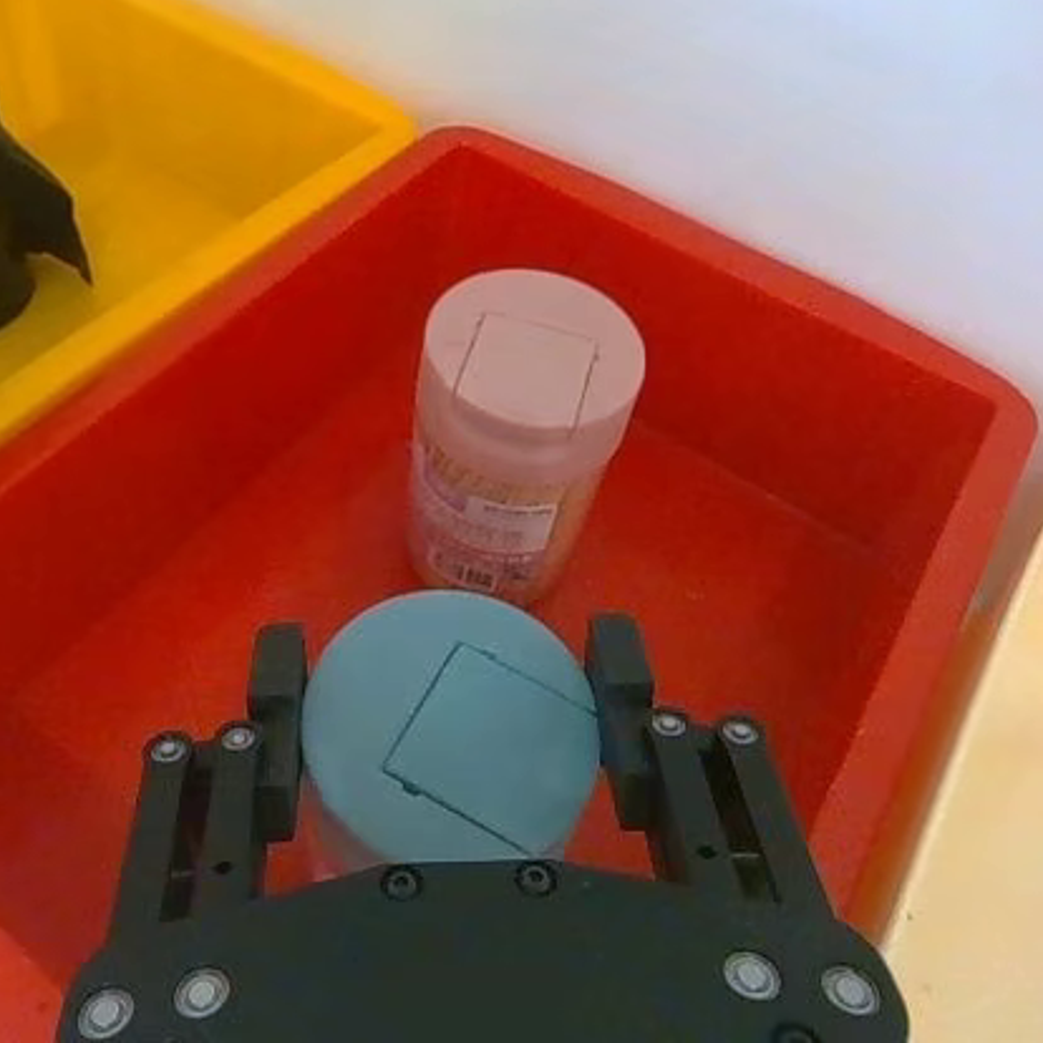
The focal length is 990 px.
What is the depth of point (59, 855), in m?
0.221
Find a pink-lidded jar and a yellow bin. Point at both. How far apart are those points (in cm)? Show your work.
Pink-lidded jar: at (535, 356), depth ≈ 21.6 cm
Yellow bin: at (192, 134), depth ≈ 34.5 cm
Offset across the image ≈ 13.6 cm
Depth offset = 34.5 - 21.6 = 12.9 cm
Distance = √(offset across the image² + depth offset²) = √(13.6² + 12.9²) = 18.7 cm
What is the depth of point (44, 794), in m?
0.228
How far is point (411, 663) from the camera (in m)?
0.156
